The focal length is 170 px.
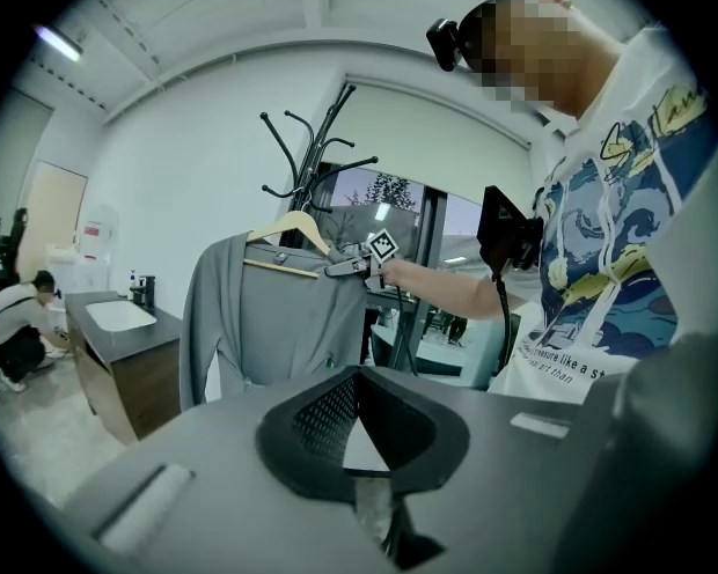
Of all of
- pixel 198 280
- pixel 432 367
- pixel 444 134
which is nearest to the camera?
pixel 198 280

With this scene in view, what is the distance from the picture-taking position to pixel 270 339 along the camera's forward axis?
41.0 centimetres

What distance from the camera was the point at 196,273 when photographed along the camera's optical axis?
338 mm

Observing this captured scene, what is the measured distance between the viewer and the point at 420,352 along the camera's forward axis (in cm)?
130.3

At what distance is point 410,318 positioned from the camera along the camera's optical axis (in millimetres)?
899

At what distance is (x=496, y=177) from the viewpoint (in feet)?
2.626

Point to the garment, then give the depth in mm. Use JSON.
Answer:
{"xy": [276, 313], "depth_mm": 411}

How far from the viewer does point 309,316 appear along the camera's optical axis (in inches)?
16.54

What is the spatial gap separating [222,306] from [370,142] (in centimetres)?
102.1

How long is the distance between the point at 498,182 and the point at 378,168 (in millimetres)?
756

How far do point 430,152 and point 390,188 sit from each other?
0.309 m

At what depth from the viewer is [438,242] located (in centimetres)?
86.8

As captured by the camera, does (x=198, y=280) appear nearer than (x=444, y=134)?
Yes

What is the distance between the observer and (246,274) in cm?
39.7

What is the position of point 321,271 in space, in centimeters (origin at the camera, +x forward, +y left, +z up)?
(42.3, 9.3, 3.8)

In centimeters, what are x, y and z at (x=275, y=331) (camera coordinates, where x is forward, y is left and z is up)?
(41.1, 21.2, -11.3)

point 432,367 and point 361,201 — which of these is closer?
point 361,201

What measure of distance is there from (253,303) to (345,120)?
1092 millimetres
